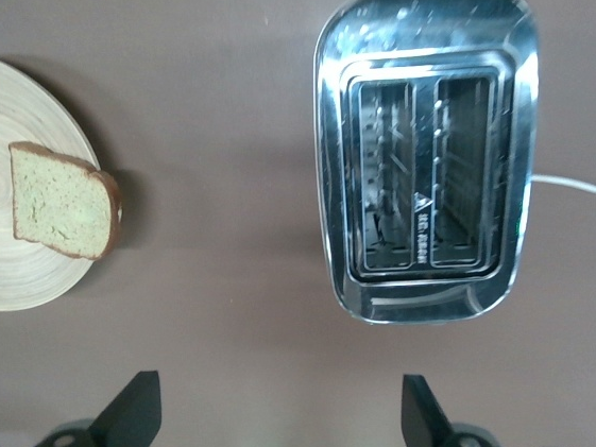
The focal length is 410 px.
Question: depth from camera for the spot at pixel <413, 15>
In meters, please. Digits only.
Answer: 0.264

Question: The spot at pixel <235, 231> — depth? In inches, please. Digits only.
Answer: 20.4

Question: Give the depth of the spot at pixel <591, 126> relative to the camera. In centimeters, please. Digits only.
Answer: 44.6

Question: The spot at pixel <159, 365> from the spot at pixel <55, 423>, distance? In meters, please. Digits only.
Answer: 0.214

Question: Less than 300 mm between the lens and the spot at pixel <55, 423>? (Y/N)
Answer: N

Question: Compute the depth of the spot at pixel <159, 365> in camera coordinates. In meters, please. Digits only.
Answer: 0.591

